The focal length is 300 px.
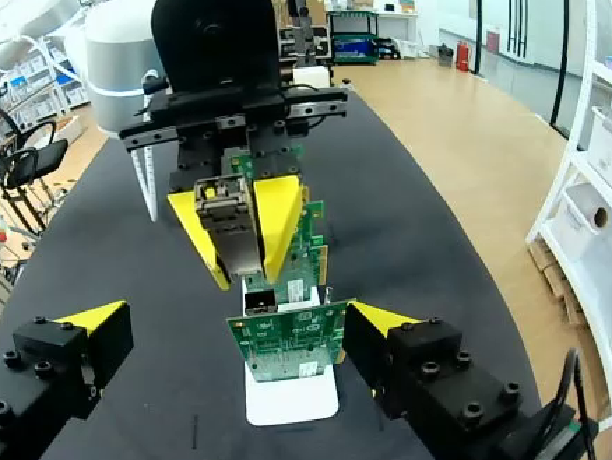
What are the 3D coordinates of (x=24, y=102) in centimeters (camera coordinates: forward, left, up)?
(170.8, 273.4, 123.6)

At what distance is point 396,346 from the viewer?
0.08 m

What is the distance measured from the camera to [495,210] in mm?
1426

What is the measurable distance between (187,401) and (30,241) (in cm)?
202.9

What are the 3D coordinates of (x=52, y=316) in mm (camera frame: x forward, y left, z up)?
(267, 318, -125)

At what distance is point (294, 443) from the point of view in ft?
0.66

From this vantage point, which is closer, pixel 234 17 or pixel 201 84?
pixel 234 17

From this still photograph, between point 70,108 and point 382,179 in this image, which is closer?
point 382,179

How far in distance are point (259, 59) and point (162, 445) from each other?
310mm

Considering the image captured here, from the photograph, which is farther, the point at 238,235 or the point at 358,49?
the point at 358,49

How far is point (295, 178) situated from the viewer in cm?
14.0

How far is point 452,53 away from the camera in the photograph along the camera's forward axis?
10.605ft

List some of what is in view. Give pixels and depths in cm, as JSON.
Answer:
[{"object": "module", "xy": [235, 227], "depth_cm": 9.3}]

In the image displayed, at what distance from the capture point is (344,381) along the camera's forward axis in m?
0.24

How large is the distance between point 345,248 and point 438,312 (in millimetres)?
136

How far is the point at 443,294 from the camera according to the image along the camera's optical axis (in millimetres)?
299

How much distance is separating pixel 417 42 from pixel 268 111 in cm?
465.7

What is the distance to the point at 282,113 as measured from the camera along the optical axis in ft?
0.51
